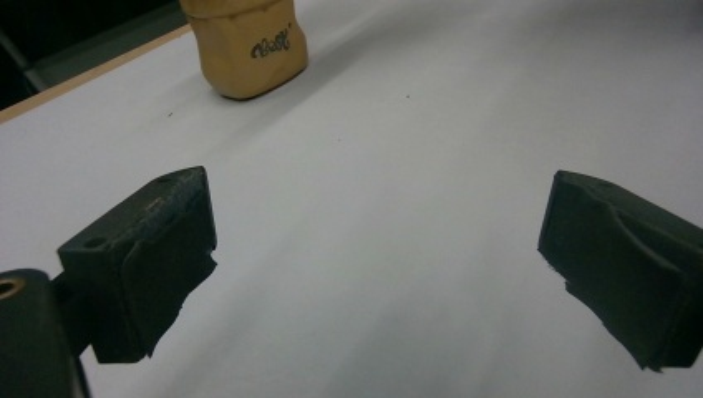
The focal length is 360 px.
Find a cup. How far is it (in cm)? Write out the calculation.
Location: (244, 45)
Edges: (199, 54), (297, 25)
Size in the image = sqrt((297 - 199)^2 + (54 - 25)^2) = 102 px
Actual size ≈ 7.5 cm
Distance from the camera = focal length * actual size / size in the image = 360 * 7.5 / 102 = 26.5 cm
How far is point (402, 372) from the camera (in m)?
0.12
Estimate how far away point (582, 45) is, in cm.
25.9
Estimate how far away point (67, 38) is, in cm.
136.8
